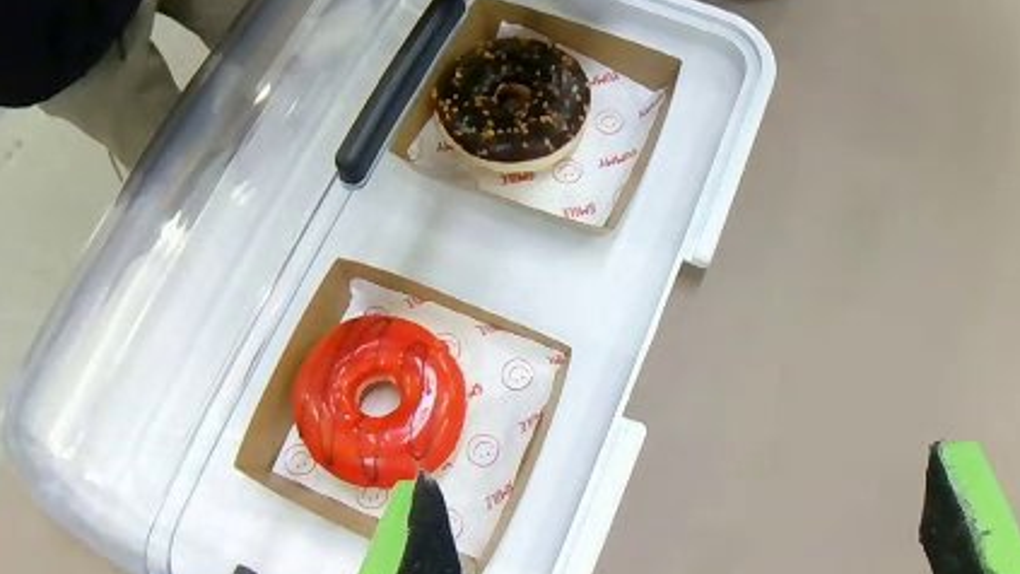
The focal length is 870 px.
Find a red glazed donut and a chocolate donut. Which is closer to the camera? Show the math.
Red glazed donut: pixel (365, 449), depth ≈ 41.9 cm
Chocolate donut: pixel (510, 102), depth ≈ 51.8 cm
Depths: 41.9 < 51.8
Closer to the camera: red glazed donut
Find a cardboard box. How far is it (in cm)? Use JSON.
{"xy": [329, 305], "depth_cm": 46.4}
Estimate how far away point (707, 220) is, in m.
0.53
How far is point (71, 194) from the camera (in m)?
1.35
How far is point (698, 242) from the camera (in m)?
0.52
